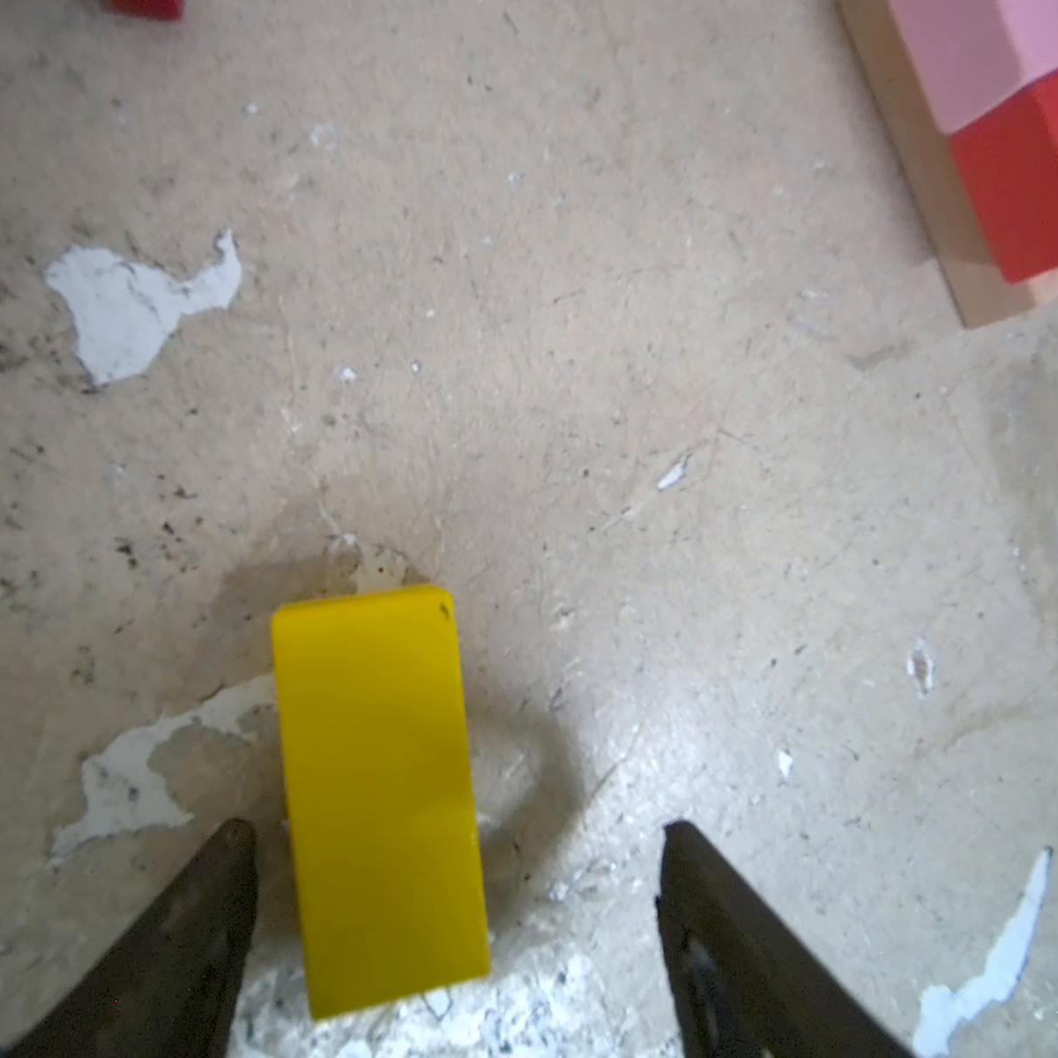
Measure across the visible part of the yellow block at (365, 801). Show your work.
Actual size ≈ 2.7 cm
Opposite edges: (288, 810), (470, 791)
Apparent size = √((470 - 288)² + (810 - 791)²) = 183 px
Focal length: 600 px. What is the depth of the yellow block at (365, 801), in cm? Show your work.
Distance = focal length × actual size / apparent size = 600 × 2.7 / 183 = 8.9 cm
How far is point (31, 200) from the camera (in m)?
0.10
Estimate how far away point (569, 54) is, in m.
0.12
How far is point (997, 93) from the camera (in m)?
0.10
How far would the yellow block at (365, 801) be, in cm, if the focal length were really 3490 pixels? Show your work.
Distance = focal length × actual size / apparent size = 3490 × 2.7 / 183 = 51.5 cm
